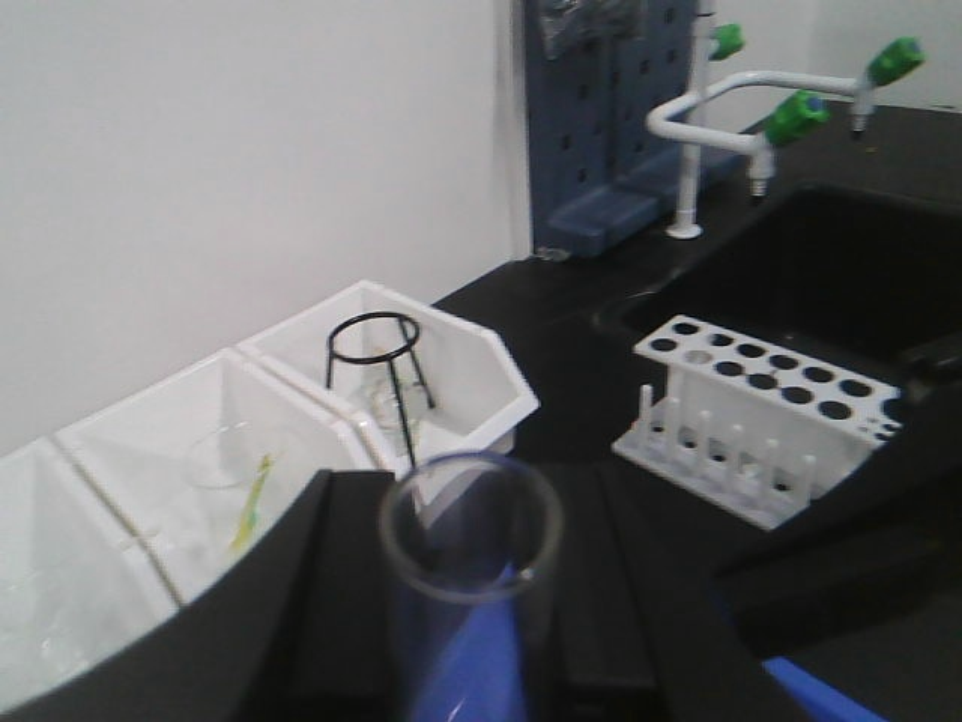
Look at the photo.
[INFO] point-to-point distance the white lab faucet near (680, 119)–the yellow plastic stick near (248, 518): 27.8 in
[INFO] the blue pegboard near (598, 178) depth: 42.0 in
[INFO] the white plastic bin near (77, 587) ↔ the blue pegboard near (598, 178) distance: 32.0 in
